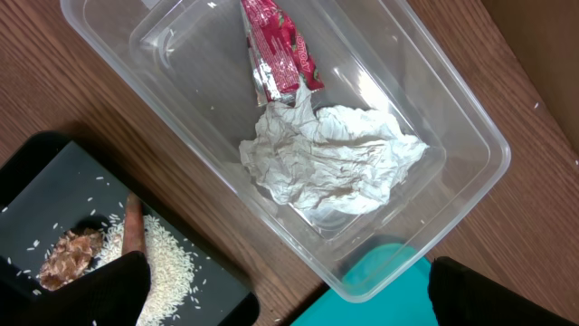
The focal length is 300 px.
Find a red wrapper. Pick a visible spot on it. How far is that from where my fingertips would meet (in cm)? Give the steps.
Where the fingertips would meet: pixel (288, 268), depth ≈ 9.5 cm
Red wrapper: pixel (282, 62), depth ≈ 27.2 cm
Forward = object depth - fingertip depth = 27.2 - 9.5 = 17.7 cm
Right of the fingertips ≈ -0.7 cm
Down from the fingertips ≈ -12.8 cm
Total distance = sqrt(forward^2 + right^2 + down^2) = sqrt(17.7^2 + (-0.7)^2 + (-12.8)^2) = 21.9 cm
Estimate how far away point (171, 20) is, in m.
0.285
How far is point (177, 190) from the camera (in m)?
0.312
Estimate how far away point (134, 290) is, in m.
0.087
